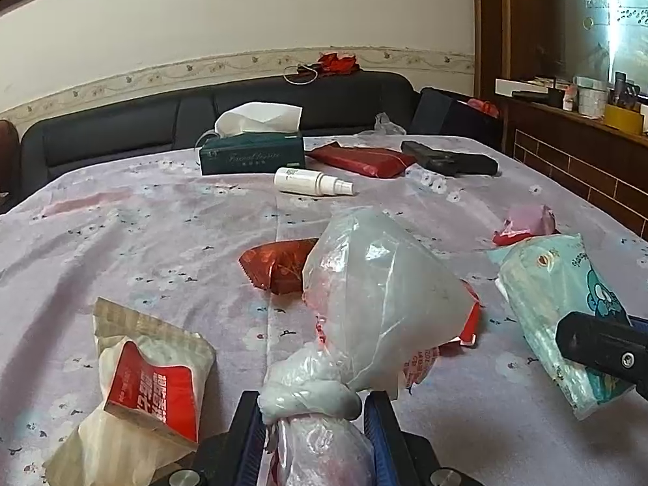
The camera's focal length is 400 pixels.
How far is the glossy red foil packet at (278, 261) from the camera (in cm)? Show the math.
Actual span ≈ 3.8 cm
Opposite edges: (277, 241), (281, 295)
Span in pixels = √((281 − 277)² + (295 − 241)²) = 54 px
Depth = focal length × actual span ÷ span in pixels = 400 × 3.8 ÷ 54 = 28.1 cm
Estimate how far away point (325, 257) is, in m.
0.113
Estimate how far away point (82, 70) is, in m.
1.441
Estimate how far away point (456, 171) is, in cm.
52.8
